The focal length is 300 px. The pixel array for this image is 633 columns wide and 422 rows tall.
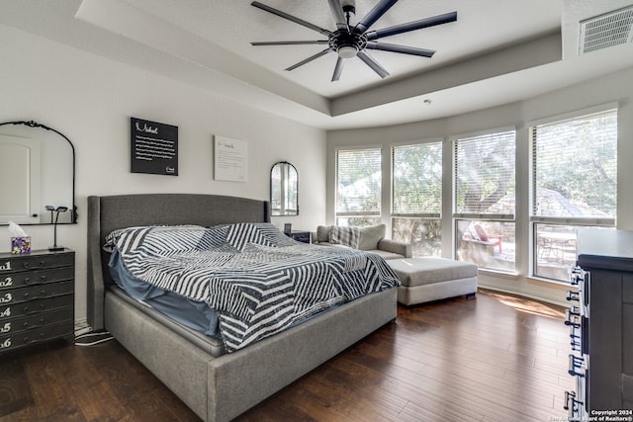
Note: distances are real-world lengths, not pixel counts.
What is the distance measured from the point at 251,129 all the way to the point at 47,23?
229 cm

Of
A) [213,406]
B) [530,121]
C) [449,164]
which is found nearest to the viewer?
[213,406]

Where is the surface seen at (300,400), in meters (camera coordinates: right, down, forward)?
(-0.10, 1.13, 1.77)

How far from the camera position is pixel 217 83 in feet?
11.3

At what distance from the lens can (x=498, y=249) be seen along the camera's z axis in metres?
4.25

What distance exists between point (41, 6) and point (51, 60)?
0.57m

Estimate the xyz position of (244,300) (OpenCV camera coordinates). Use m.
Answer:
(-0.39, 0.49, 1.63)

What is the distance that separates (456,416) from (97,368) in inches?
93.7

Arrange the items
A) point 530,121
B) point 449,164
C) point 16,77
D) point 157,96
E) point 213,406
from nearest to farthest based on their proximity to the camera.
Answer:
point 213,406, point 16,77, point 157,96, point 530,121, point 449,164

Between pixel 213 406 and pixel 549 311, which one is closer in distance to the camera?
pixel 213 406

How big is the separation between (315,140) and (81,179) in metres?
3.47

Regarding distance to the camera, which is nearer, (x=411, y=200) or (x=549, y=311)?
(x=549, y=311)

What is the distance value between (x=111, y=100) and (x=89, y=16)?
80 centimetres

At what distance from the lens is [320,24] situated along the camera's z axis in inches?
108

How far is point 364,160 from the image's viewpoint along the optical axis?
5402mm

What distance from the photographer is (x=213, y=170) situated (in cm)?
386

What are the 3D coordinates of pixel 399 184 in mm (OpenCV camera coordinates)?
(1431, -463, 5156)

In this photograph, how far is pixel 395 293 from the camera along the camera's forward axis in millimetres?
2916

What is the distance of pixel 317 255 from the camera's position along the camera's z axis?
2.61 metres

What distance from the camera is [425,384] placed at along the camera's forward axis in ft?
6.37

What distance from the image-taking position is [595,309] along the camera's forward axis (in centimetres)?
74

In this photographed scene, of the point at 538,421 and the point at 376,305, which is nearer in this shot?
the point at 538,421

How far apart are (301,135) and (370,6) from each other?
8.79 feet
